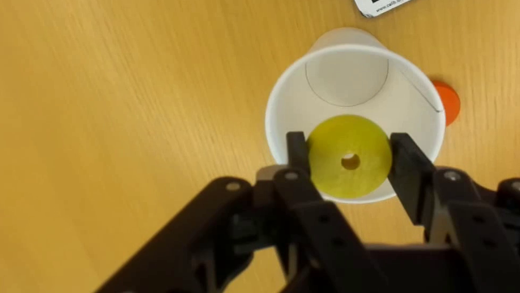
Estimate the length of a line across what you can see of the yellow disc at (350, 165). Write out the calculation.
Real size ~ 3.5 cm
Edge pixels: (347, 114), (352, 198)
Apparent size = sqrt((352 - 347)**2 + (198 - 114)**2) = 84 px
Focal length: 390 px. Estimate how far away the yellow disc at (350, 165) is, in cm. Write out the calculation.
Depth = focal length * real size / apparent size = 390 * 3.5 / 84 = 16.2 cm
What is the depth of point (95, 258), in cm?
41.1
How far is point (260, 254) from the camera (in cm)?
38.1
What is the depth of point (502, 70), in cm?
28.0
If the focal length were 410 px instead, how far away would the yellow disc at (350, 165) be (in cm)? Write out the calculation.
Depth = focal length * real size / apparent size = 410 * 3.5 / 84 = 17.1 cm
